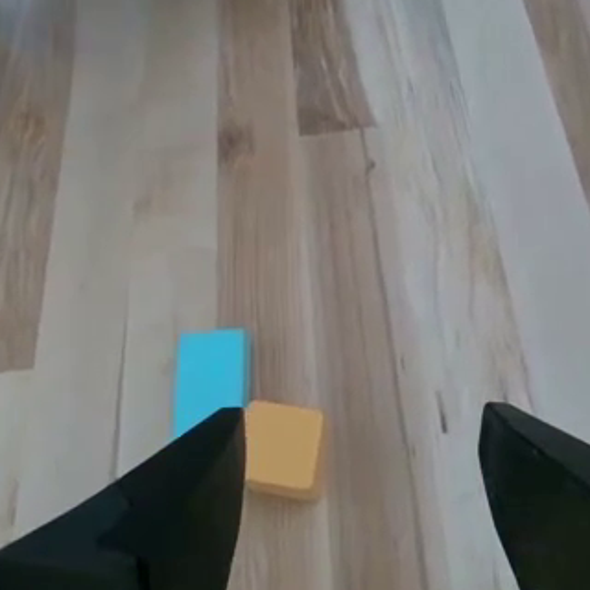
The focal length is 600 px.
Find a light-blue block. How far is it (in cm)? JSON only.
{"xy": [211, 378], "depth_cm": 24.4}
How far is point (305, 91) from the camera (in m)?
0.322
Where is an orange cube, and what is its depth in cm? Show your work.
Location: (283, 452)
Edges: (283, 404), (283, 496)
Size in pixels = 496 - 404 = 92 px
Real size: about 3.3 cm
Depth = focal length * real size / size in pixels = 600 * 3.3 / 92 = 21.5 cm
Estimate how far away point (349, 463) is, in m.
0.239
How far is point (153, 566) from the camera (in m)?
0.062
